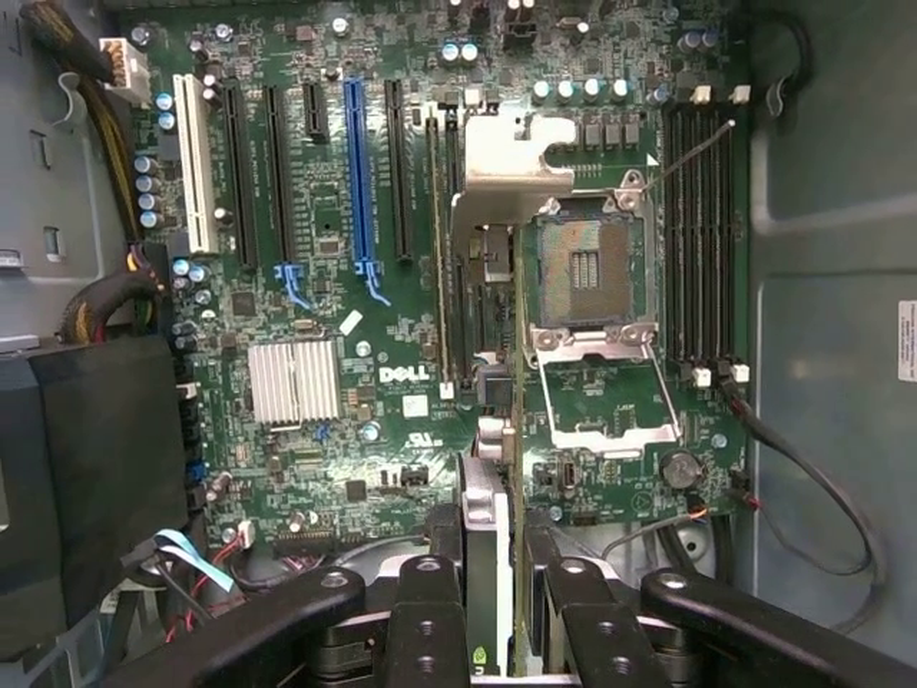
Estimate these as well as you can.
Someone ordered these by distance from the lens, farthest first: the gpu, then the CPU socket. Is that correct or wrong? Wrong.
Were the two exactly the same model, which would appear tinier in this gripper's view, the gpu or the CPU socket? The CPU socket.
